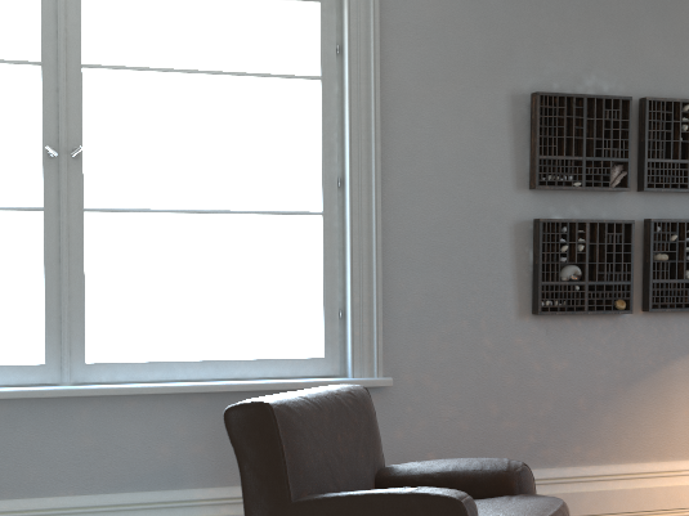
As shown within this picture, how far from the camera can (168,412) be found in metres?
4.45

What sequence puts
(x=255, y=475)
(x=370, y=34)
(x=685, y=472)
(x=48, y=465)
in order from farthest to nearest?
(x=685, y=472) → (x=370, y=34) → (x=48, y=465) → (x=255, y=475)

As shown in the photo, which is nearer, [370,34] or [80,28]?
[80,28]

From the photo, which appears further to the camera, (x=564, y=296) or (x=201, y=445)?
(x=564, y=296)

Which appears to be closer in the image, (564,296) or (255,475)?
(255,475)

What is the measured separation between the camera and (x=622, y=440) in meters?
5.10

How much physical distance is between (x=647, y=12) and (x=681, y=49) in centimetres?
24

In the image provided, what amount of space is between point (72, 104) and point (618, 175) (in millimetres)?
2389

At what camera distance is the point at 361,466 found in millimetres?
3752

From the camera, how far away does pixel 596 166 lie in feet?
16.7

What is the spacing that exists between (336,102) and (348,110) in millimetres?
88

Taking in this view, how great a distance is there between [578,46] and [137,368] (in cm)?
238

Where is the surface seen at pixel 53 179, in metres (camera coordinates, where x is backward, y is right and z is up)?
(-4.39, -1.12, 0.30)

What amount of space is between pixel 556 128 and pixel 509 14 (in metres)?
0.53

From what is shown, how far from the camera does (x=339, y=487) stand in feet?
11.7

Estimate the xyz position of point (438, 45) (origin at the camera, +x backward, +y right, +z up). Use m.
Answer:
(-4.89, 0.40, 0.89)

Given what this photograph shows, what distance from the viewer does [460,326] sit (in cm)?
487

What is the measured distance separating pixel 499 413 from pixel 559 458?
1.18 feet

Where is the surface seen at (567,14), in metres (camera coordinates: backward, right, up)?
(-5.10, 0.97, 1.06)

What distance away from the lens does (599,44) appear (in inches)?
203

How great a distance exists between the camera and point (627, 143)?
16.7ft

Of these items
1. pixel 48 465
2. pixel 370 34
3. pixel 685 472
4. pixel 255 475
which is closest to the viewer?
pixel 255 475

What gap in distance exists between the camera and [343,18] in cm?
479
